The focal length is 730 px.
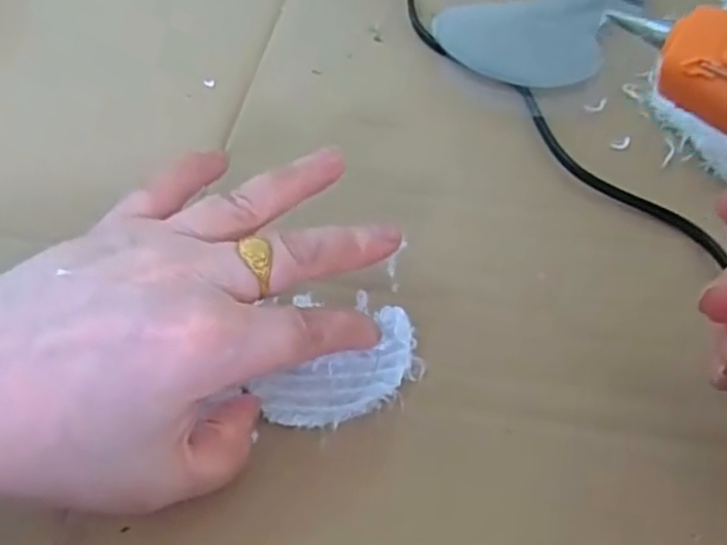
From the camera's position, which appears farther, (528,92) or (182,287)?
(528,92)

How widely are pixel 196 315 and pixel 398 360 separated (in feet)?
0.28

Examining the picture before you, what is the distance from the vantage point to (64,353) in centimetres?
20.5

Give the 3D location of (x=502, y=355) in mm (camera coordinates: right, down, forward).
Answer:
(53, 32, 275)

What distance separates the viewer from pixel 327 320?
9.83 inches

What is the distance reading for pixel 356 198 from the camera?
0.32 m

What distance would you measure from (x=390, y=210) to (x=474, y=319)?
6.5cm

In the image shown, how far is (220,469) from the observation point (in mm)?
235

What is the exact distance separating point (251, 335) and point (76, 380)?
51 mm

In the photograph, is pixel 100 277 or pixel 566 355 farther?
pixel 566 355

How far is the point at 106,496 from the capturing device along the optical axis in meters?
0.21

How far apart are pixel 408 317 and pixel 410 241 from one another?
4.1 cm

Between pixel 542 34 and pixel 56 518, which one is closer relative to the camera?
pixel 56 518

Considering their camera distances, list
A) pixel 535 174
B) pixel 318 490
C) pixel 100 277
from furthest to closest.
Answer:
pixel 535 174 → pixel 318 490 → pixel 100 277

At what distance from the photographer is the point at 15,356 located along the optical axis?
0.20 metres

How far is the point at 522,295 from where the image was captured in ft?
0.95

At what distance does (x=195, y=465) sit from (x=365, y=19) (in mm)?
263

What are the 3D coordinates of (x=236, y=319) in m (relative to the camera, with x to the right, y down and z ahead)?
(-0.038, 0.014, 0.224)

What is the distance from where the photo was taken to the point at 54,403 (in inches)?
7.90

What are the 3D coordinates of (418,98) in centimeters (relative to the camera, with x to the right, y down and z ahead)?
(2.7, -8.5, 36.1)

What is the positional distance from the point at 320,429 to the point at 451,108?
17.5 cm

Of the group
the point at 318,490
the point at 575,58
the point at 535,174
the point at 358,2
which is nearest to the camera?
the point at 318,490

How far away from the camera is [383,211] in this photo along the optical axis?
31.9 cm
